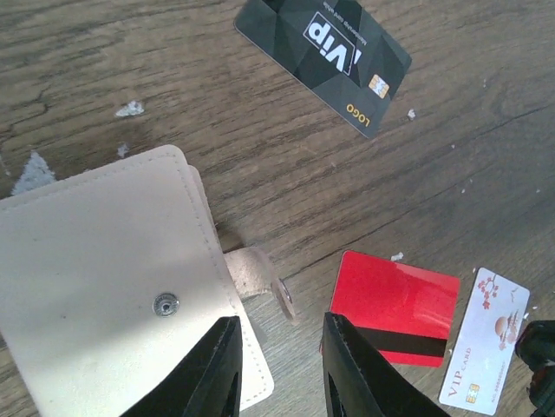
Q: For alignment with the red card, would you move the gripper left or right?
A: Right.
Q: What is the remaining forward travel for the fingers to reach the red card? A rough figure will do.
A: 8 cm.
